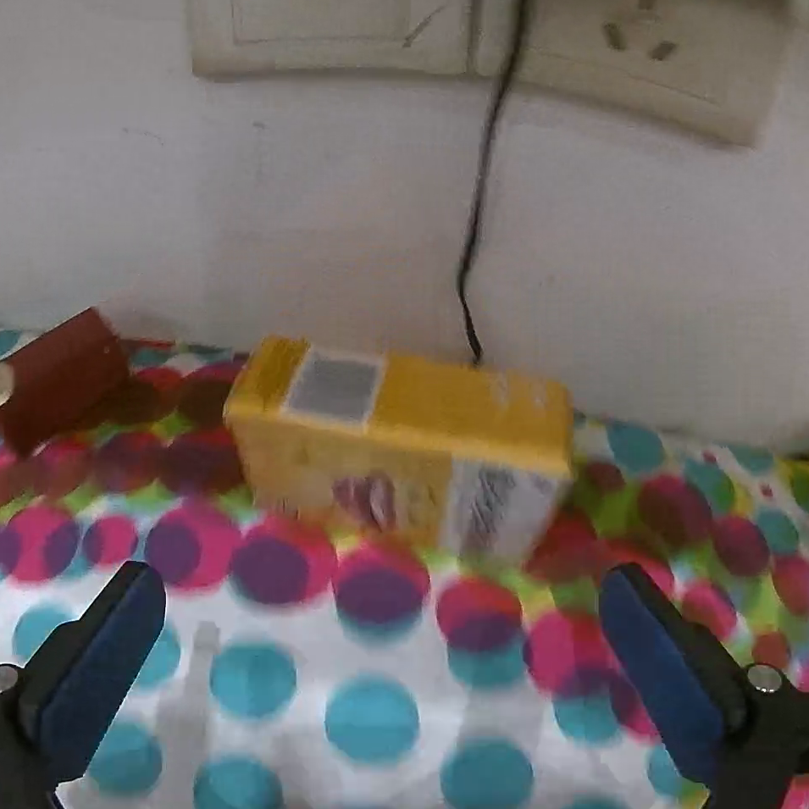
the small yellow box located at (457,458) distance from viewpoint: 0.118 m
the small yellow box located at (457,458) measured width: 0.049 m
